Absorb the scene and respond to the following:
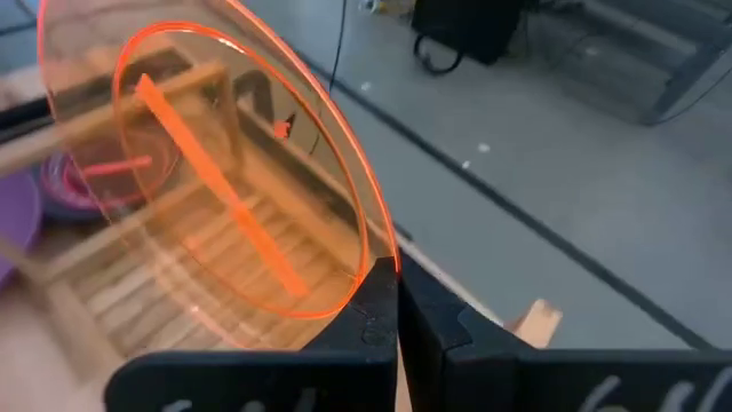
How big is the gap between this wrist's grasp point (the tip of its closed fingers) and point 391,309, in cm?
3.7

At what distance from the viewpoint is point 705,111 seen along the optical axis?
245.7 cm

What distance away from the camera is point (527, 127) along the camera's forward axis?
6.934 ft

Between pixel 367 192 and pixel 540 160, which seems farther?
pixel 540 160

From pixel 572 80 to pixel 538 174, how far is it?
1.015 meters

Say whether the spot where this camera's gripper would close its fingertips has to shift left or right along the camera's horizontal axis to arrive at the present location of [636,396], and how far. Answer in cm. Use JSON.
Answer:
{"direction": "right", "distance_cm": 1.7}

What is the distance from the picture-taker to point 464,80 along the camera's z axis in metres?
2.329

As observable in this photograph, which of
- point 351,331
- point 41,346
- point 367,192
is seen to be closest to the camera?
point 351,331

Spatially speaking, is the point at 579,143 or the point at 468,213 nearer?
the point at 468,213

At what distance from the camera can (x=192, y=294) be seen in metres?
0.180

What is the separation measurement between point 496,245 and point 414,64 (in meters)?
1.347

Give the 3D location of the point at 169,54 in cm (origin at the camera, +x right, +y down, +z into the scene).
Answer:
(-6.2, -4.9, 11.9)

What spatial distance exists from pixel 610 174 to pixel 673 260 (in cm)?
51.3

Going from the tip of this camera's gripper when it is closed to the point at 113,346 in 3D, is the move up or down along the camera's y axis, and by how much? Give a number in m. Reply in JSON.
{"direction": "down", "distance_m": 0.117}

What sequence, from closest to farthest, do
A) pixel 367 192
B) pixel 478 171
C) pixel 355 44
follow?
pixel 367 192, pixel 478 171, pixel 355 44

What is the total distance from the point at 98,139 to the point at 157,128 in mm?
33

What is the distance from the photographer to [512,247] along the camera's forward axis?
1.604 m

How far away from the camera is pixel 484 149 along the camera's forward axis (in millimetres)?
1963

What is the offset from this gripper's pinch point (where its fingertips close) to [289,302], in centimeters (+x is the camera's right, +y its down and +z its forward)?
(-4.0, 2.1, 4.3)

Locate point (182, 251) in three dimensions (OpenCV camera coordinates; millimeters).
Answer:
(-87, 21, 179)

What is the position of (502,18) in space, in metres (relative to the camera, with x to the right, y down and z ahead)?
(0.852, -1.139, 2.246)

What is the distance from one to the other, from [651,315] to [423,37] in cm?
193.7

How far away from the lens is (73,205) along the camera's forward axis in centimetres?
44.0

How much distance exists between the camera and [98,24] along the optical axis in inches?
4.78

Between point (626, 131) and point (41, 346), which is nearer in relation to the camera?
point (41, 346)

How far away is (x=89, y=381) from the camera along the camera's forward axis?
350 mm

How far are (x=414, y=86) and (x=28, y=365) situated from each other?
2165 millimetres
